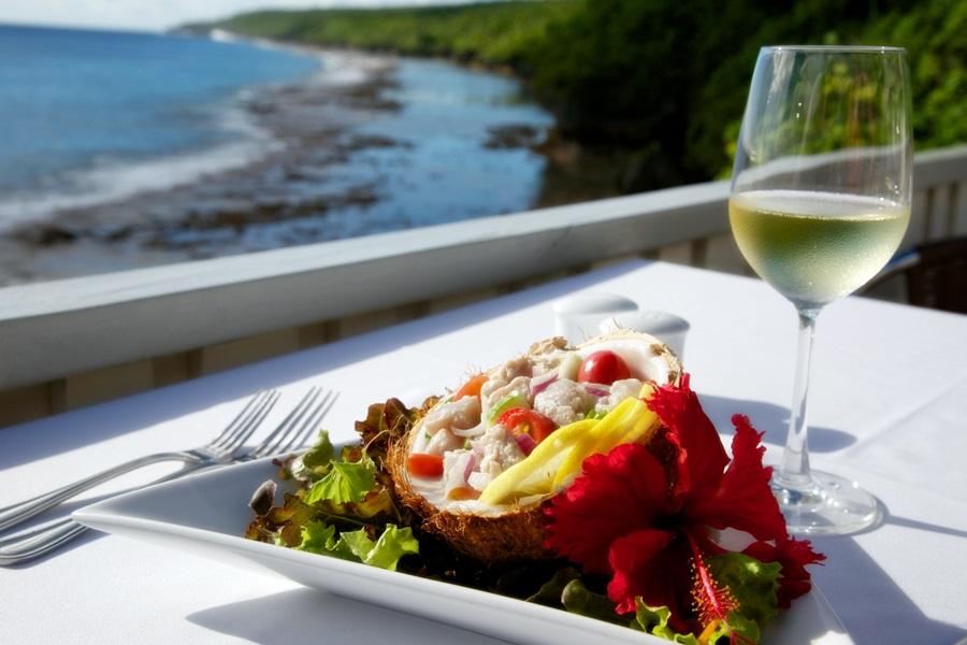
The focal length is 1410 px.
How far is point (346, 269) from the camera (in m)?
0.961
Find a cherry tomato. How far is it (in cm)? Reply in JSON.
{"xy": [528, 423], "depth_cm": 57.4}
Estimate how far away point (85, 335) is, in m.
0.804
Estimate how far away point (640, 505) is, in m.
0.527
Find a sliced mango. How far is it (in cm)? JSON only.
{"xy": [573, 450], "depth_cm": 54.2}
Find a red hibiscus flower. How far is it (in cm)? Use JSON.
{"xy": [676, 513], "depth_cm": 53.4}
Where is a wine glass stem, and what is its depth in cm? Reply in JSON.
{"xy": [797, 411], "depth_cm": 64.3}
